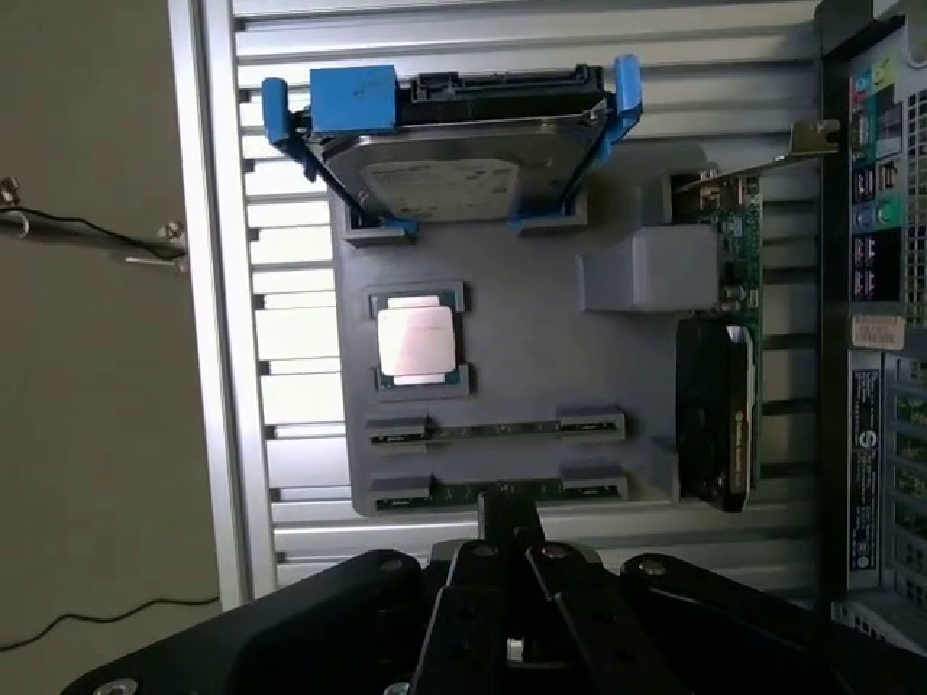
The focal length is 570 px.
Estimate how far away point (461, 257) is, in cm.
32.9
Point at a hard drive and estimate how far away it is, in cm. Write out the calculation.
Location: (449, 145)
Opposite edges: (286, 153), (619, 139)
Span in pixels = √((619 - 286)² + (153 - 139)²) = 333 px
True span ≈ 11.3 cm
Depth = focal length × true span / span in pixels = 570 × 11.3 / 333 = 19.3 cm
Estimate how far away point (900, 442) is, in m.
0.31
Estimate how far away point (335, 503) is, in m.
0.35
